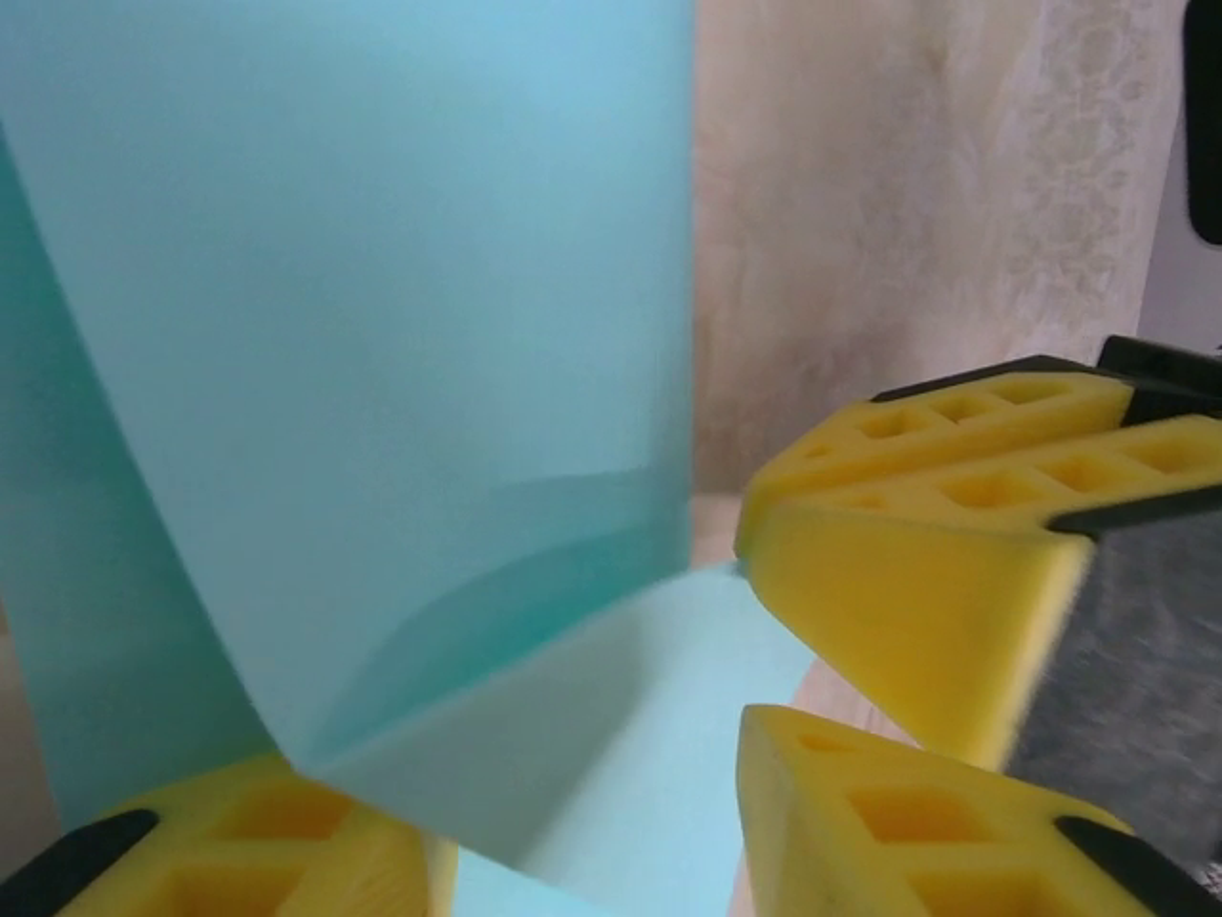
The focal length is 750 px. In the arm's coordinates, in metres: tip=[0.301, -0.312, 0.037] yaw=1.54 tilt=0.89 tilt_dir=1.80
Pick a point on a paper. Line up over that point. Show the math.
Paper: pixel (382, 344)
Going straight down, the gripper lands at: (490, 679)
Error right in the image ≈ -0.014 m
Error up in the image ≈ 0.049 m
Image right, in the arm's axes = (cos(yaw), sin(yaw)) = (cos(1.54), sin(1.54)) = (0.031, 1.000)
Image up, in the arm's axes = (-sin(yaw), cos(yaw)) = (-1.000, 0.031)
Move = error right · image right + error up · image up = -0.014 · (0.031, 1.000) + 0.049 · (-1.000, 0.031) = (-0.049, -0.012) m
Goal = tip + move = (0.301, -0.312) + (-0.049, -0.012) = (0.252, -0.324) m
Length of the move = √((-0.049)² + (-0.012)²) = 0.050 m
Lined up to begin with (within 0.02 m)? 0.050 ≥ 0.02, so no
